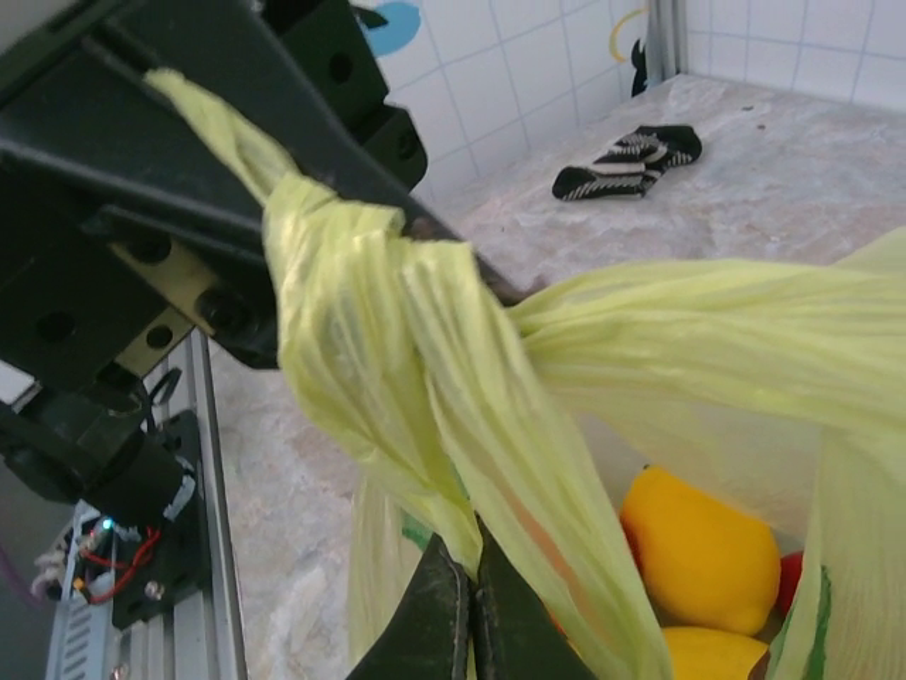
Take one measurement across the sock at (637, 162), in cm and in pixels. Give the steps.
Actual size ≈ 15.3 cm
Edges: (569, 200), (694, 132)
Size in the image = √((694 - 569)² + (200 - 132)²) = 142 px
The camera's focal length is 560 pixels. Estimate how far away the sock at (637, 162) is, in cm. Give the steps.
Depth = focal length · actual size / size in the image = 560 · 15.3 / 142 = 60.3 cm
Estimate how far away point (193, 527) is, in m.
0.414
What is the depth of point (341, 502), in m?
0.399
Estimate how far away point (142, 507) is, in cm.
41.0
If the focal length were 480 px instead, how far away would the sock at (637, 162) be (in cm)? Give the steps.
Depth = focal length · actual size / size in the image = 480 · 15.3 / 142 = 51.7 cm
